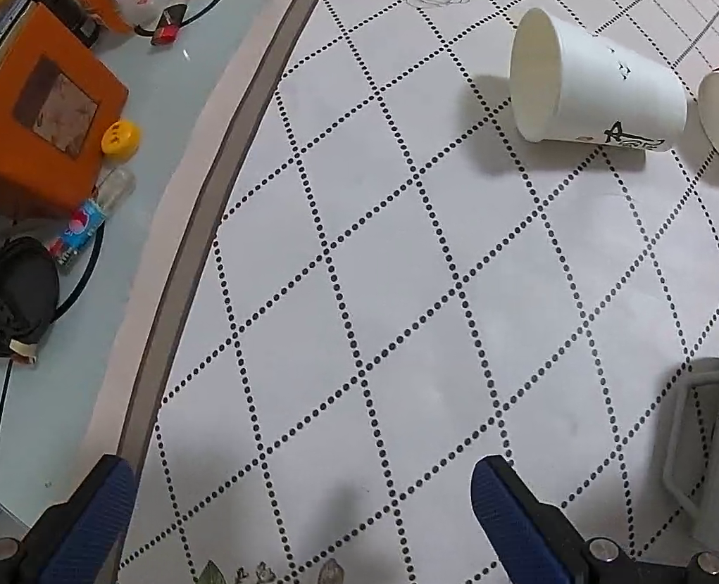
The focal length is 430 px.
* **diamond-pattern cloth pixel:** (403, 294)
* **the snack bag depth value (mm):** Snack bag not found.
